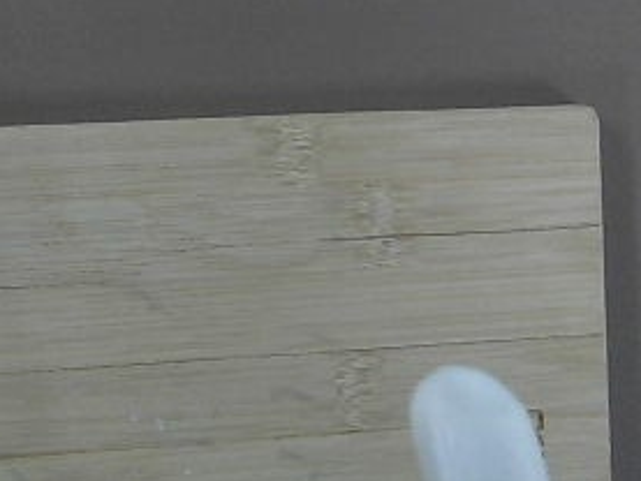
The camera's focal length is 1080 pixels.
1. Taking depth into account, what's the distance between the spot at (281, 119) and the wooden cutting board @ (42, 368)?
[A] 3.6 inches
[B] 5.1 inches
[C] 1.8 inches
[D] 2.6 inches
A
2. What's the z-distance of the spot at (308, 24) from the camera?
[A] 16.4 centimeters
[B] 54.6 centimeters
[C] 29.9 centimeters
C
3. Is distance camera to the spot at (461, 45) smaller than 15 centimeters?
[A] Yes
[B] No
B
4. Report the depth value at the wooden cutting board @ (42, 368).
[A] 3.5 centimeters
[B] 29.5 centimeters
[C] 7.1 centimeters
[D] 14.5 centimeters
B
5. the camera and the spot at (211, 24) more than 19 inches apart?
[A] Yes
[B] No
B
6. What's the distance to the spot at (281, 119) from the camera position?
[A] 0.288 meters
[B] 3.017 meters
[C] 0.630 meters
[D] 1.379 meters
A
